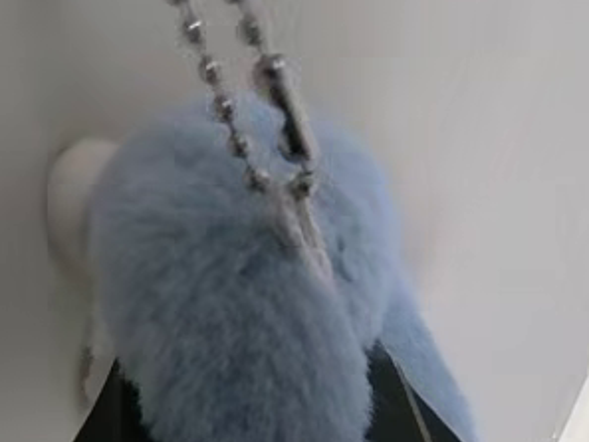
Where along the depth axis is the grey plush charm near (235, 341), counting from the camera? 65 mm
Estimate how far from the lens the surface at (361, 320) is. 74 mm
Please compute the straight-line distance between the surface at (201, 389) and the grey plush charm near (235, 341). 5 mm
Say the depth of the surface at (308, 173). 77 mm
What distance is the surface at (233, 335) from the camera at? 65 mm
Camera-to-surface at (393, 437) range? 68 mm
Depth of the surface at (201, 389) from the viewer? 64 mm
